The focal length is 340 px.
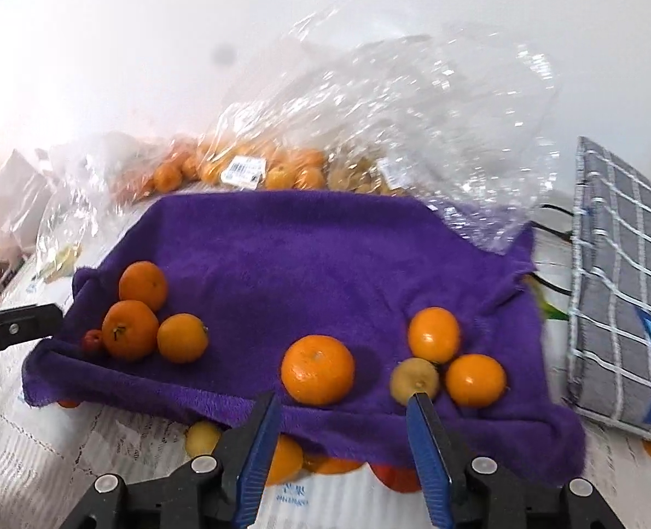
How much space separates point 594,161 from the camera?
0.268 meters

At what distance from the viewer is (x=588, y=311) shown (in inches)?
7.84

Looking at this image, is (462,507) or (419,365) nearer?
(462,507)

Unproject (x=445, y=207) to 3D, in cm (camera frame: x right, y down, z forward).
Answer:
(10.0, -5.1, 27.2)

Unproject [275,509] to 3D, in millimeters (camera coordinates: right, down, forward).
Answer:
(-28, 124, 139)

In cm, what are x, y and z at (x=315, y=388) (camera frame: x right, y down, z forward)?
(-0.5, 6.4, 16.7)

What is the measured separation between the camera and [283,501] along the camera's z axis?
5.61 inches

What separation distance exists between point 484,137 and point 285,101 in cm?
24.3

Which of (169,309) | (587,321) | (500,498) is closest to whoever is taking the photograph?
(500,498)

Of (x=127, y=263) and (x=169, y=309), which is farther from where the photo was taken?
(x=127, y=263)

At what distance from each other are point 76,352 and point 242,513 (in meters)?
0.212

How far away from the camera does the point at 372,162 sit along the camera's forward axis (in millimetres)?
339

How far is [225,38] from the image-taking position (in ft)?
1.206

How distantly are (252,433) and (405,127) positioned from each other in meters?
0.308

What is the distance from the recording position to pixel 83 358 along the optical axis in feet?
0.643

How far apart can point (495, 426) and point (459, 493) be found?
3.36 inches

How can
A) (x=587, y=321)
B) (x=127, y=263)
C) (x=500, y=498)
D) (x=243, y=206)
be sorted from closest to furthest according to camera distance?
(x=500, y=498) → (x=587, y=321) → (x=127, y=263) → (x=243, y=206)

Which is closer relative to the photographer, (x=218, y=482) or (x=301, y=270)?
(x=218, y=482)

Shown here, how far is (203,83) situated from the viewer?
415mm

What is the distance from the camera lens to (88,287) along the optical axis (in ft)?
0.751

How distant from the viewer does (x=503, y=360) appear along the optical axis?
0.594 feet

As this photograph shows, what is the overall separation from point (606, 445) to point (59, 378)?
37.5 centimetres

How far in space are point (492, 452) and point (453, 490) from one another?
0.087m
